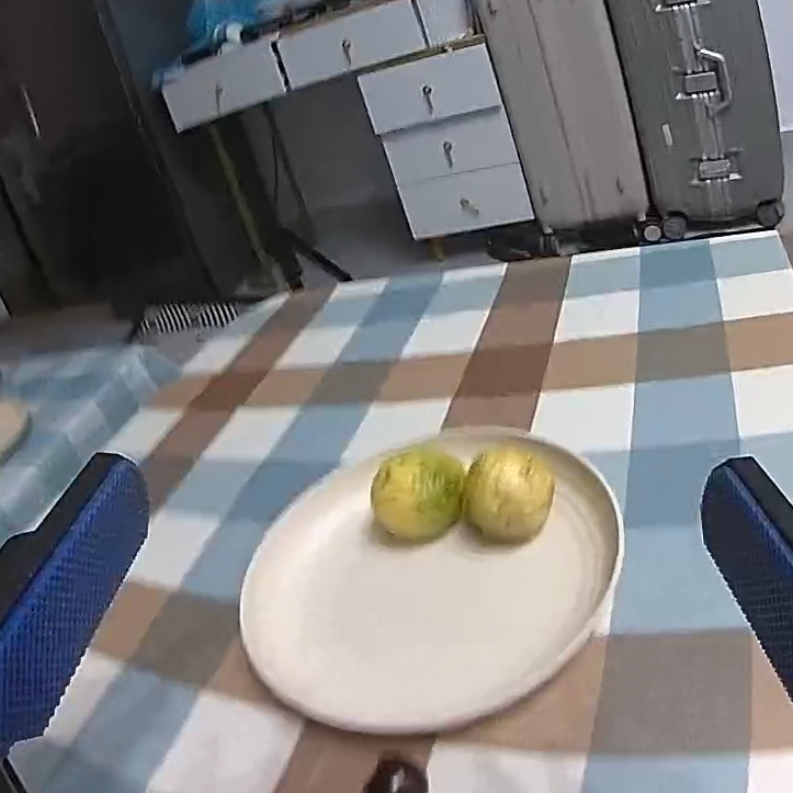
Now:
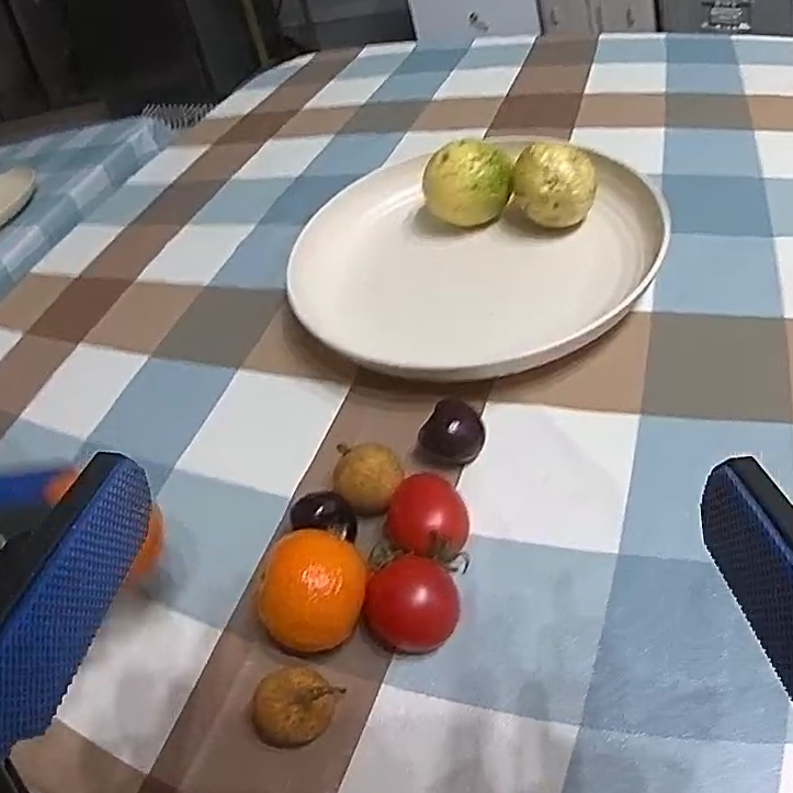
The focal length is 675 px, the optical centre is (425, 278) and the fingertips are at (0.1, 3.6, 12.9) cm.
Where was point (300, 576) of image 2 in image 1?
out of view
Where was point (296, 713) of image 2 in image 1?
out of view
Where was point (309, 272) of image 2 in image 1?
[260, 604]
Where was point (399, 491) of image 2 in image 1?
out of view
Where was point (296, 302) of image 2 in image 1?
[247, 638]
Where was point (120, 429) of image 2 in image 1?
[97, 741]
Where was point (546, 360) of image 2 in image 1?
[491, 710]
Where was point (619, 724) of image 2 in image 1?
out of view
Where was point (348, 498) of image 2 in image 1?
out of view
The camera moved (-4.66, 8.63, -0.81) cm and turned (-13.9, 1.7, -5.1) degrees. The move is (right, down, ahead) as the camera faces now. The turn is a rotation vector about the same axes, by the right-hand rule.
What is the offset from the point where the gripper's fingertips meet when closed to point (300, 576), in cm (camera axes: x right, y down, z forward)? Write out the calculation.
In image 1: out of view, so can't triangulate
Depth by eye ≈ 20.6 cm
Right of the camera ≈ -4.2 cm
Down from the camera ≈ 9.9 cm
From the fingertips = (right, down, depth) - fingertips = (-4.2, 9.9, 20.6) - (0.1, 3.6, 12.9) = (-4.3, 6.3, 7.7) cm
Would the fingertips close on that exact spot? no
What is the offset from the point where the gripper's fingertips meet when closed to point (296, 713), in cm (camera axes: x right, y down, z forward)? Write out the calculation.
In image 1: out of view, so can't triangulate
Depth by eye ≈ 17.7 cm
Right of the camera ≈ -4.1 cm
Down from the camera ≈ 13.7 cm
From the fingertips = (right, down, depth) - fingertips = (-4.1, 13.7, 17.7) - (0.1, 3.6, 12.9) = (-4.2, 10.1, 4.8) cm
Would the fingertips close on that exact spot? no
